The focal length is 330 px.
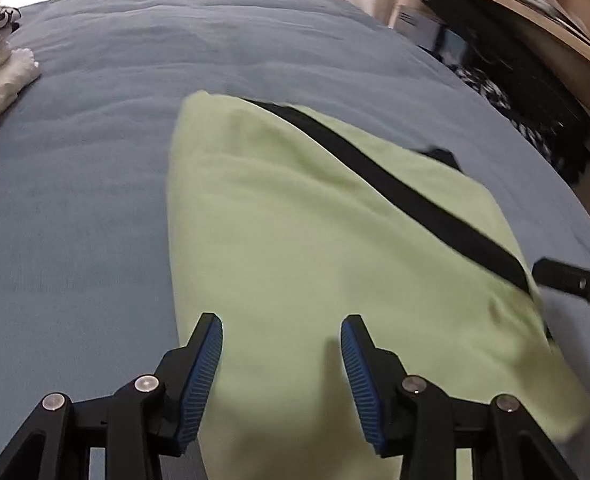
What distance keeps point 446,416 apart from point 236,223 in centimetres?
16.7

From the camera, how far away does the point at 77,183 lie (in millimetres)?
249

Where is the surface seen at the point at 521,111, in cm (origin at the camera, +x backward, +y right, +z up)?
(-85.0, 77.2, 43.2)

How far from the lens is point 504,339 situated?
8.24 inches

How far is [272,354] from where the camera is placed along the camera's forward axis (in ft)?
0.54

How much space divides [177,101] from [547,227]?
1.759 ft

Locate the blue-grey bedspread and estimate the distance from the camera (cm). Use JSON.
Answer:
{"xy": [51, 226], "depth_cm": 21.7}

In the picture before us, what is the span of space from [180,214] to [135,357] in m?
0.10

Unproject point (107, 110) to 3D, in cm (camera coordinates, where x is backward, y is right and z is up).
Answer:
(-31.7, -21.9, 15.2)

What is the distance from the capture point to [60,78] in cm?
35.2

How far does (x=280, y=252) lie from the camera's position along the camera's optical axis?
0.20 metres

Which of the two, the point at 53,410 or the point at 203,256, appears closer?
the point at 53,410

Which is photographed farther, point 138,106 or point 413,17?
point 413,17

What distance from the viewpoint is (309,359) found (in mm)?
168

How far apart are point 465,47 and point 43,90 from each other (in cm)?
136.0

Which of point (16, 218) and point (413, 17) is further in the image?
point (413, 17)

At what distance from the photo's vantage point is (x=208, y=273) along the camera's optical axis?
184mm

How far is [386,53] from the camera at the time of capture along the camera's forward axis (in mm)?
620
